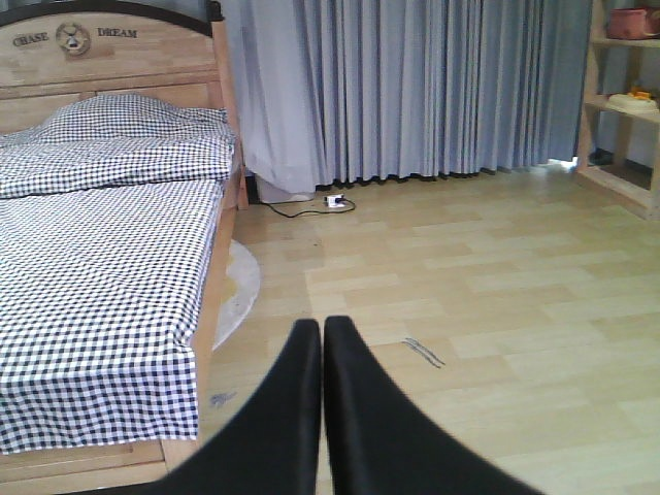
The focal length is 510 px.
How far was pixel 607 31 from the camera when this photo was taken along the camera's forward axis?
274.0 centimetres

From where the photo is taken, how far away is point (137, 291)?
1108 millimetres

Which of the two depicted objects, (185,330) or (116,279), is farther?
(116,279)

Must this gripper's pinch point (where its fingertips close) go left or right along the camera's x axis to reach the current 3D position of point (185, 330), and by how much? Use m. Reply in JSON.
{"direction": "left", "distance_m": 0.265}

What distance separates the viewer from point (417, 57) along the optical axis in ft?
9.723

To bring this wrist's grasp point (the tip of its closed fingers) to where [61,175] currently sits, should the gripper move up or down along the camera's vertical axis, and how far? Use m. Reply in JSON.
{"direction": "up", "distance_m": 0.204}

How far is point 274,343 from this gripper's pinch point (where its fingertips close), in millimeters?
1633

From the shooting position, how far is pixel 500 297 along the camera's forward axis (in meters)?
1.899

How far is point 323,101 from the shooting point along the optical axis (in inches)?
116.90

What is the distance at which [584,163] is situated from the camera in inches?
119.49

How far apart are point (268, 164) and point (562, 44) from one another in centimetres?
185.7

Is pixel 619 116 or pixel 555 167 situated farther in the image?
pixel 555 167

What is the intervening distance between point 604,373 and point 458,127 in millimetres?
1912

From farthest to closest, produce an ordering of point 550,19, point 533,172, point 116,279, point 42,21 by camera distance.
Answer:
point 533,172 > point 550,19 > point 42,21 > point 116,279

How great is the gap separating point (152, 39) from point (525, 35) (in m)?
2.054

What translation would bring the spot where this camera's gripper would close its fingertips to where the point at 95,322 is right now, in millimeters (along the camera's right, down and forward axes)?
(-438, 161, 888)

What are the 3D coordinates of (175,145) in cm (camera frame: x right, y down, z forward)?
(-56.1, -30.7, 200.6)

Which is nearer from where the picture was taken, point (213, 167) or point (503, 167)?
point (213, 167)

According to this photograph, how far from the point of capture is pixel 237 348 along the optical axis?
5.572 ft

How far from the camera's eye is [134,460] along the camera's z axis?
102.1cm

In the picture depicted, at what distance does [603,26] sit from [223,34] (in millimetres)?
2007

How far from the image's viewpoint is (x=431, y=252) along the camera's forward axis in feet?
7.495

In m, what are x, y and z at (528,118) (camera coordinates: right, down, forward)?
(1.264, -0.645, 3.130)

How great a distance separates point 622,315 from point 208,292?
4.524 ft

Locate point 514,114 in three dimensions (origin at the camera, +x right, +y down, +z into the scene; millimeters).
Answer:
(1173, -662, 3118)

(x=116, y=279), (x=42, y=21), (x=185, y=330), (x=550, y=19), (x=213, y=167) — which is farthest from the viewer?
(x=550, y=19)

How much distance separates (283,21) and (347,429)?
2875mm
